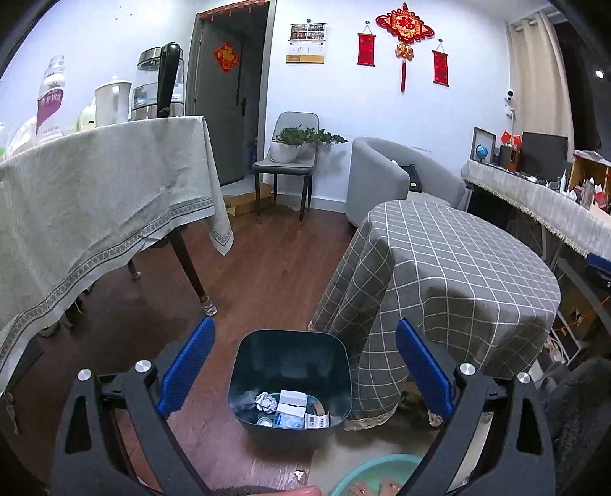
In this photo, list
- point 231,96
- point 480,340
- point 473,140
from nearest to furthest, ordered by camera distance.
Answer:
point 480,340, point 473,140, point 231,96

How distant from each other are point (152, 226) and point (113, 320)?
26.25 inches

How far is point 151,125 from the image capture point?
36.4 cm

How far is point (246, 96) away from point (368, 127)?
67.65 inches

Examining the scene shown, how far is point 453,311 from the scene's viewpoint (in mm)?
265

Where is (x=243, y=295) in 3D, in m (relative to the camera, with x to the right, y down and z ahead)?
(-0.265, 0.189, 0.992)

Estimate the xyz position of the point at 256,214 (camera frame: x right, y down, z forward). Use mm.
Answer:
(-374, -300, 1805)

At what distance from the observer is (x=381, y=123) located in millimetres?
1565

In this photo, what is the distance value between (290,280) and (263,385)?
58.5 centimetres

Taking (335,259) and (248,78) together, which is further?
(248,78)

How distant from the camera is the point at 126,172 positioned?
34.1 centimetres

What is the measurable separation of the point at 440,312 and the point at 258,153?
6.417 feet

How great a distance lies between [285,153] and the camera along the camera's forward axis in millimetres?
1503

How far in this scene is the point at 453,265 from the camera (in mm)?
310

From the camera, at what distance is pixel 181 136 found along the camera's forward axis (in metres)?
0.464

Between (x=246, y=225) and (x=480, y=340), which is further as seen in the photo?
(x=246, y=225)

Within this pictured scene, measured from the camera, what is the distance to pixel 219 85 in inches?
77.43

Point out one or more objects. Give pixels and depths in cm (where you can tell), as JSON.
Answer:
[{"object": "teal basin", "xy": [367, 473]}, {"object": "long table", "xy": [96, 198]}, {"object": "dark blue-grey trash bin", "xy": [244, 366], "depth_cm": 46.7}, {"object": "crumpled foil ball", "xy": [266, 403], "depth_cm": 53.8}]
